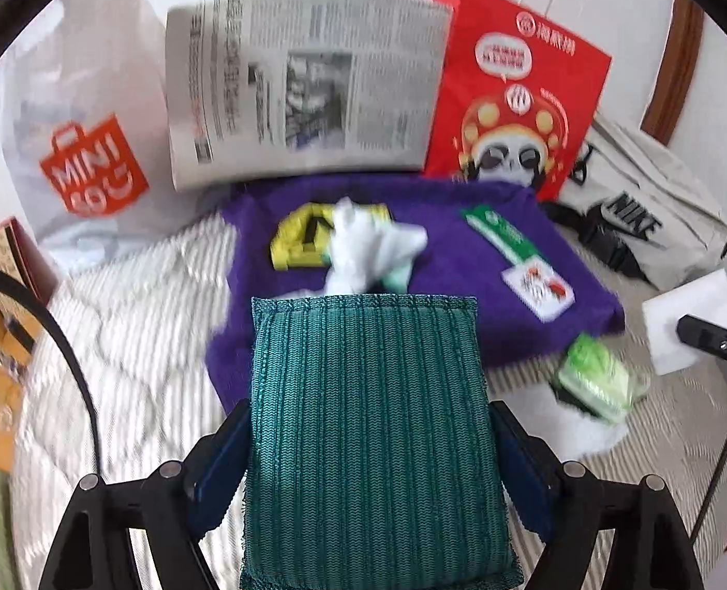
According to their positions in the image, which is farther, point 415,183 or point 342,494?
point 415,183

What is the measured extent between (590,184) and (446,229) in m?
0.250

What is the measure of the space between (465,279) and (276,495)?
9.75 inches

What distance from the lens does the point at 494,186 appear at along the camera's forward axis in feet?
1.162

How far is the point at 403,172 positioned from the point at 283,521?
1.136ft

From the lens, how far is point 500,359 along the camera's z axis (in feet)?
0.718

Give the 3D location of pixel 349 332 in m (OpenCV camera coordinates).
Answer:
(-0.005, 0.013, 0.114)

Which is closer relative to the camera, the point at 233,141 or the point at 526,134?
the point at 233,141

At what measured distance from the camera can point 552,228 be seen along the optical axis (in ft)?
1.037

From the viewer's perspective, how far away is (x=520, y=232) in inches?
13.51

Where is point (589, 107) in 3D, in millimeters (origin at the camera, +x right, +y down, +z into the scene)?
(292, -256, 284)

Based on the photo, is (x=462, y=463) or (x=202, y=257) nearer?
(x=462, y=463)

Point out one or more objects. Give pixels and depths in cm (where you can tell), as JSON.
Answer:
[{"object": "white cloth", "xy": [589, 430], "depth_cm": 18.9}, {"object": "green packet", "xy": [501, 233], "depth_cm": 33.5}, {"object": "purple towel", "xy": [459, 290]}, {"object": "green wet-wipe pack", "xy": [596, 379], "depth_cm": 19.2}, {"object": "white glove", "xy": [371, 254], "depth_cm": 21.8}, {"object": "newspaper", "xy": [299, 83], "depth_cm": 24.8}]

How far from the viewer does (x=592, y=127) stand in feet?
1.031

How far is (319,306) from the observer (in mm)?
121

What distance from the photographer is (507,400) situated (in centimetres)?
20.7

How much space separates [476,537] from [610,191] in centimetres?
46.5

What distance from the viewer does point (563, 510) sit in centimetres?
5.1
